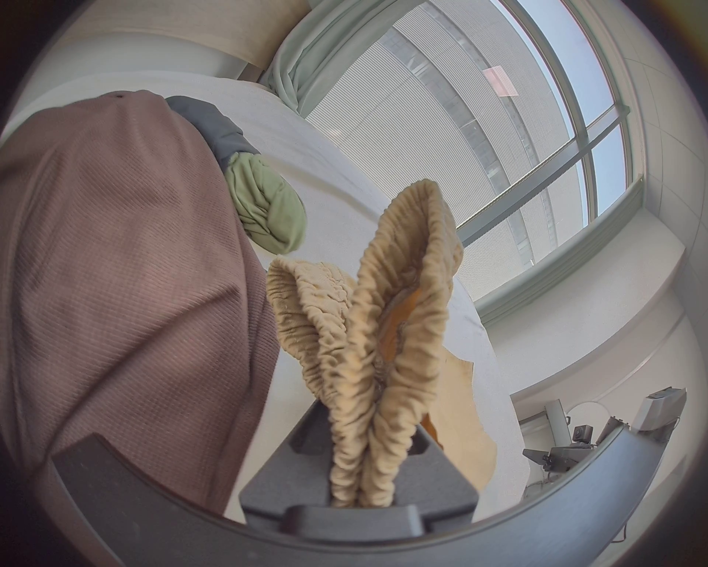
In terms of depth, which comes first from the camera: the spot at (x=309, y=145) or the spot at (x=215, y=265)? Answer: The spot at (x=215, y=265).
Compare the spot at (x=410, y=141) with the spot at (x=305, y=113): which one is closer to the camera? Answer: The spot at (x=305, y=113).
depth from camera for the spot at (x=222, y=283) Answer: 10.2 centimeters.
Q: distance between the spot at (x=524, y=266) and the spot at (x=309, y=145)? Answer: 195.0 centimeters.
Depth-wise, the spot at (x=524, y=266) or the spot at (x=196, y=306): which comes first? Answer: The spot at (x=196, y=306).
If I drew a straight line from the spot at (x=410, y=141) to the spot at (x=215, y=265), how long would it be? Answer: 123.9 centimeters.
